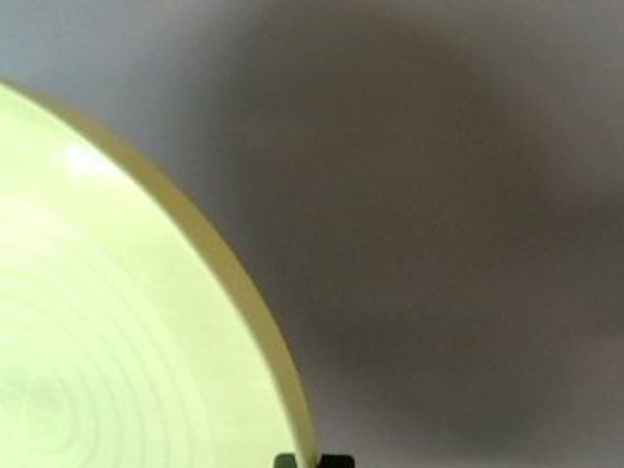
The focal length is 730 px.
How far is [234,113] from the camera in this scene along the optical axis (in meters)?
0.26

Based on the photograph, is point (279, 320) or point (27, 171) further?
point (279, 320)

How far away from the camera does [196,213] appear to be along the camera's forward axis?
14.8 cm

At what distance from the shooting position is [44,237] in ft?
0.61

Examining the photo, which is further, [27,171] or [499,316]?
[499,316]

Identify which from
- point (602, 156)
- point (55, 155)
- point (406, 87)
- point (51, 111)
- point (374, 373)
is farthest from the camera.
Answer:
point (374, 373)

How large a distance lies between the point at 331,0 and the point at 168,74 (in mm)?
73

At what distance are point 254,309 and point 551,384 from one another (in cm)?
13.7

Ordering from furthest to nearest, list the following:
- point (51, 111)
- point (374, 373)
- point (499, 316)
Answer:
point (374, 373)
point (499, 316)
point (51, 111)

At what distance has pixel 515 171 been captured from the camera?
8.32 inches

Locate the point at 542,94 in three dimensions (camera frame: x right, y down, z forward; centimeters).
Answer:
(6.4, -3.8, 19.6)

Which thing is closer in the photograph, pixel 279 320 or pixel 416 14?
pixel 416 14

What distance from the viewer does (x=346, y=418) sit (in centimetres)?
30.1

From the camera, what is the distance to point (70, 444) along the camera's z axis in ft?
0.70

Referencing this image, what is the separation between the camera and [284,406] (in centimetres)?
14.5

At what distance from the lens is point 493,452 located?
270 mm

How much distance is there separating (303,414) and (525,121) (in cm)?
10.6

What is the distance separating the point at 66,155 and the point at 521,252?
0.13 meters

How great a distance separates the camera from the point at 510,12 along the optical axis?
0.625ft

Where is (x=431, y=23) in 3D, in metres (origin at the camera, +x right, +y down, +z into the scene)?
(0.034, -0.059, 0.203)

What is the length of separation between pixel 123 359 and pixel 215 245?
6.0 centimetres

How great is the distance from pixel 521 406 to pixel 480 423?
0.067 feet

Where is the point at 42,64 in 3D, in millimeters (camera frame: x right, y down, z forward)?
(-104, -66, 291)
